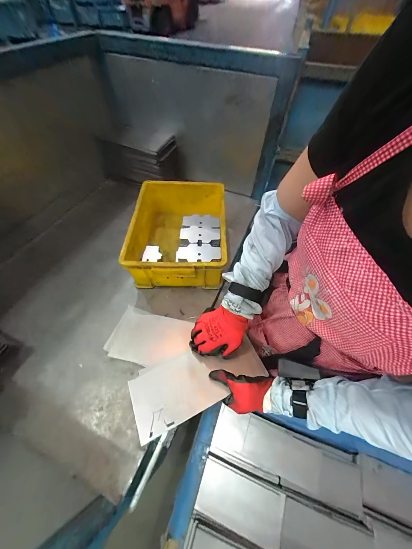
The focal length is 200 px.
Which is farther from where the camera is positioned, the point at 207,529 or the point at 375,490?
the point at 375,490

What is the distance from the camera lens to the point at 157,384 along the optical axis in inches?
17.17

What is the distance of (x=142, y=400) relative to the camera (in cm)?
41.2

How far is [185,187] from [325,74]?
3.377ft

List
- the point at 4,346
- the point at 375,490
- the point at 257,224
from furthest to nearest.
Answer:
the point at 375,490
the point at 4,346
the point at 257,224

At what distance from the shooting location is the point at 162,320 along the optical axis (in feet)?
1.720

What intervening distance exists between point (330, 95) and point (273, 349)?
56.83 inches

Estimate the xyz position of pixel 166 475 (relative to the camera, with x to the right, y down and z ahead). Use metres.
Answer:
(-0.154, 0.787, 0.790)

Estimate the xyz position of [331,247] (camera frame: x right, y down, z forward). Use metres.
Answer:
(0.138, -0.030, 0.221)

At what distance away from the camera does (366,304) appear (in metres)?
0.199

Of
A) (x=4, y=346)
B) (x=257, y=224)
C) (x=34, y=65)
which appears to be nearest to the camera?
(x=257, y=224)

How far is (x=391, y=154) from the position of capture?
173 millimetres

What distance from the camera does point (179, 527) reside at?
397 millimetres

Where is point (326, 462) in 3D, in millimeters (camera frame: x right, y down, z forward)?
(448, 697, 749)

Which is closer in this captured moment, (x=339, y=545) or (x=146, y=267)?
(x=146, y=267)

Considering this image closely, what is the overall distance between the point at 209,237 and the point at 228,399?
37.6 cm

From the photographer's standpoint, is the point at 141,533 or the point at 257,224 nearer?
the point at 257,224

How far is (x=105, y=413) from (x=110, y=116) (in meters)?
1.098

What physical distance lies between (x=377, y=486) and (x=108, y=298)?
43.98 inches

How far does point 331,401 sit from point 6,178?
1009 mm

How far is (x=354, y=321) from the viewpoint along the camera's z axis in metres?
0.211

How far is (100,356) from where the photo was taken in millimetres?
481

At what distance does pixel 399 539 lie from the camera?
60.6 cm
